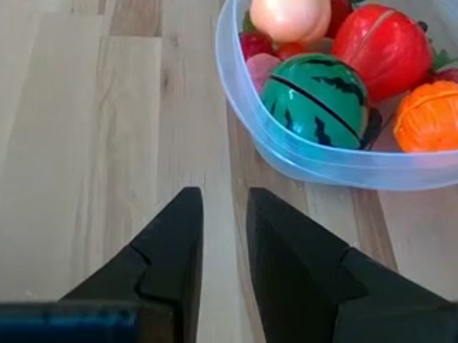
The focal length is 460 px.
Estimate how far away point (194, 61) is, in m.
0.323
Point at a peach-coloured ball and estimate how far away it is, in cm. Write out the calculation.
Position in the image: (289, 6)
Opposite edges: (251, 8), (329, 8)
Size in pixels = 329 - 251 = 78 px
Real size: about 5.0 cm
Depth = focal length * real size / size in pixels = 460 * 5.0 / 78 = 29.5 cm
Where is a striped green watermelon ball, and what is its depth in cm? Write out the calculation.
Position in the image: (315, 92)
Opposite edges: (265, 82), (366, 111)
Size in pixels = sqrt((366 - 265)^2 + (111 - 82)^2) = 105 px
Real size: about 5.7 cm
Depth = focal length * real size / size in pixels = 460 * 5.7 / 105 = 25.0 cm
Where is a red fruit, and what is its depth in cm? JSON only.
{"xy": [254, 41], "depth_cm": 29.8}
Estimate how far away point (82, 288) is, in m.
0.062
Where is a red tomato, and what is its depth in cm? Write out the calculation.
Position in the image: (380, 44)
Opposite edges: (354, 11), (413, 87)
Size in pixels = sqrt((413 - 354)^2 + (87 - 11)^2) = 96 px
Real size: about 5.6 cm
Depth = focal length * real size / size in pixels = 460 * 5.6 / 96 = 26.8 cm
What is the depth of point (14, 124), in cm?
28.5
